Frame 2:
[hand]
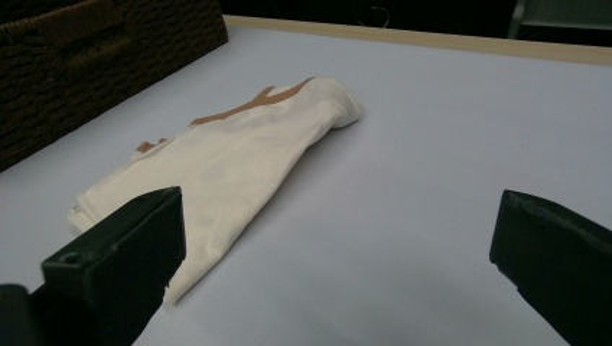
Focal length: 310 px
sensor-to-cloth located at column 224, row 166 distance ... 26 centimeters
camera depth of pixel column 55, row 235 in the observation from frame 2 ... 25 centimeters
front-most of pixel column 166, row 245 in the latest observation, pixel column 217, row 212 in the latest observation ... pixel column 166, row 245 in the latest observation
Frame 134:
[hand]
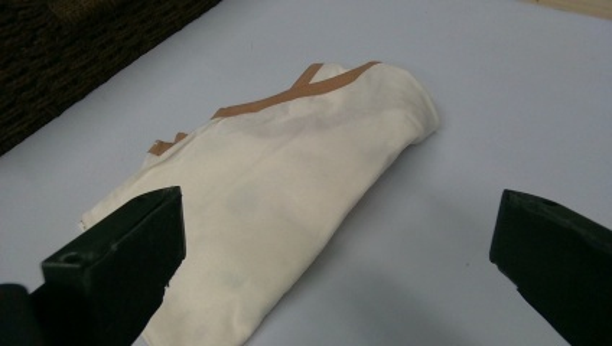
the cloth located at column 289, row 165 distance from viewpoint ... 21 centimeters
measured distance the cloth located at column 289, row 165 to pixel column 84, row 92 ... 24 centimeters
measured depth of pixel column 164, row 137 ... 26 centimeters
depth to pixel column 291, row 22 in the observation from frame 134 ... 32 centimeters
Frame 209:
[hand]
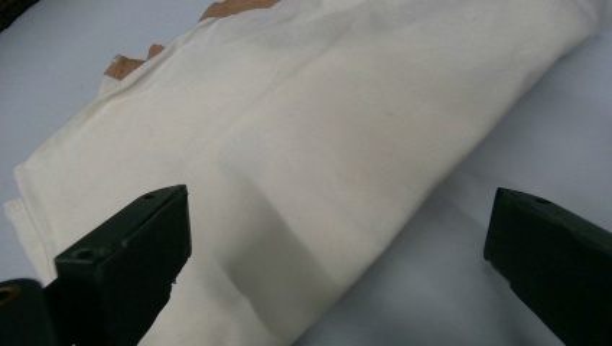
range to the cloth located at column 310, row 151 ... 11 centimeters
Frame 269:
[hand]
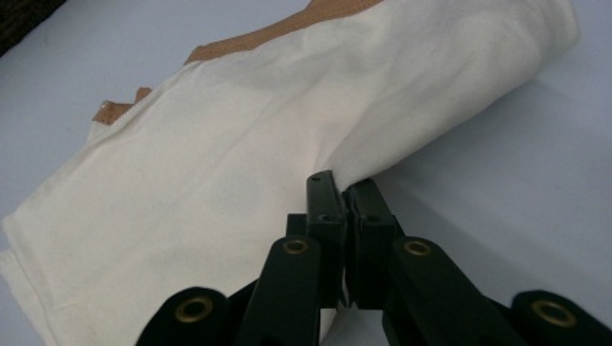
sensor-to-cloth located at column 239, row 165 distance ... 12 centimeters
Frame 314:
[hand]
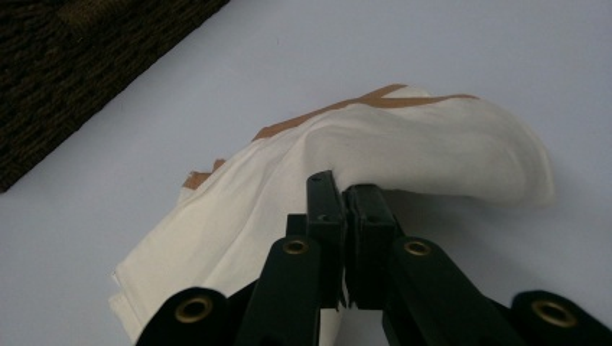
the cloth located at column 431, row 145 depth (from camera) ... 12 centimeters
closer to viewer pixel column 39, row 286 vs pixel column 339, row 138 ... pixel column 339, row 138
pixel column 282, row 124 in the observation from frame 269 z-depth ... 12 centimeters
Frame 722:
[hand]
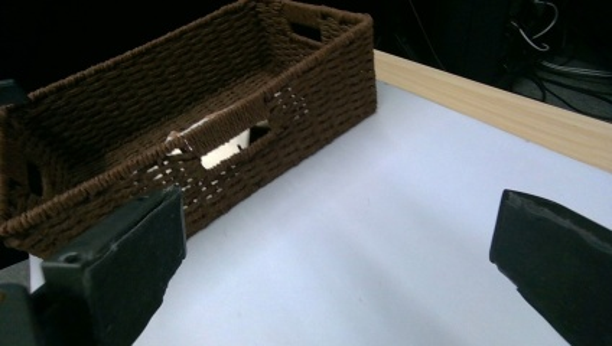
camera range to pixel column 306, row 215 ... 32 centimeters
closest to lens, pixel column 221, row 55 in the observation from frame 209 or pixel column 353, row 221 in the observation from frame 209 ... pixel column 353, row 221 in the observation from frame 209
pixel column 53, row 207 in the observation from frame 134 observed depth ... 24 centimeters
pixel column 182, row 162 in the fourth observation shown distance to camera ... 14 centimeters
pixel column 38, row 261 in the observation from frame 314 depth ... 22 centimeters
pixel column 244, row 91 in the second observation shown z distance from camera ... 28 centimeters
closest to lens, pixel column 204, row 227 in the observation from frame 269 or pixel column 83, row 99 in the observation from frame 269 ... pixel column 204, row 227 in the observation from frame 269
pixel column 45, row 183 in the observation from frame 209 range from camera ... 14 centimeters
